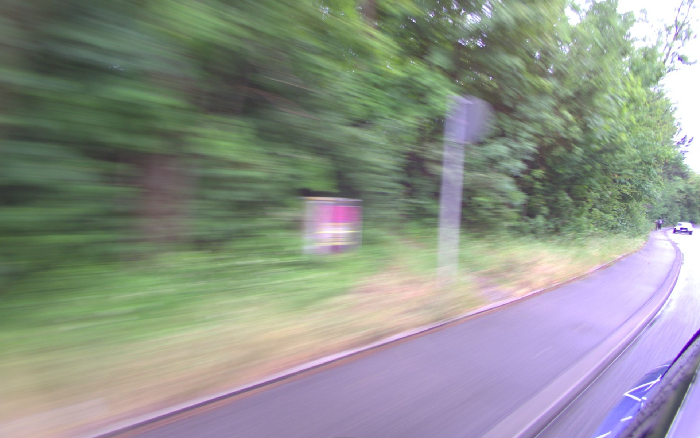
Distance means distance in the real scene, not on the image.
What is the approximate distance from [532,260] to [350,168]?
4.22m

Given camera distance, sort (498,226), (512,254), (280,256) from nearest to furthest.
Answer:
(280,256)
(512,254)
(498,226)

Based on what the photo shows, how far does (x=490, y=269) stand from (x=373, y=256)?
2615mm

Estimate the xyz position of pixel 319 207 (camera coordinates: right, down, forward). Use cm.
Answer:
(-39, -11, 549)

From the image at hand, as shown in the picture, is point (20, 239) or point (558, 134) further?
point (558, 134)

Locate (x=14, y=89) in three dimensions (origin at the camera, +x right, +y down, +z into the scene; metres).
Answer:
(-2.89, -1.05, 3.16)

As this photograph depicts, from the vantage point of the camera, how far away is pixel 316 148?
18.4 feet

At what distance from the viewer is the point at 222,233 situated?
13.9ft

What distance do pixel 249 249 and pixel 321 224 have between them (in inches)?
55.1

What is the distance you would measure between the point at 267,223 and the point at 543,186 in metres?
9.03

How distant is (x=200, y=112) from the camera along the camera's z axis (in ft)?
14.1

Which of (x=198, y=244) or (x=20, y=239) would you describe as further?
(x=198, y=244)

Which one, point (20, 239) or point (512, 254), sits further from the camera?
point (512, 254)

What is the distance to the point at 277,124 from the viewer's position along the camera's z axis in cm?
490

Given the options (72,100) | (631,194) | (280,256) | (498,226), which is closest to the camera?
(72,100)

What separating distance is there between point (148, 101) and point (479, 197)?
704 cm

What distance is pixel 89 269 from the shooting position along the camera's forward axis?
10.9 feet

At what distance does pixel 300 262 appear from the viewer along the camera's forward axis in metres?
4.80

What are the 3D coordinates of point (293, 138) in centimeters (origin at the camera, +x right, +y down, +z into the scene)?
(-83, -118, 577)

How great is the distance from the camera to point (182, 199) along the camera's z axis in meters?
4.20

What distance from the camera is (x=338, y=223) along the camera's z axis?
576cm

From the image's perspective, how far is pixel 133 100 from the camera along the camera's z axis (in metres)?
3.20

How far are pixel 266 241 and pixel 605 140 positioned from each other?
11665mm
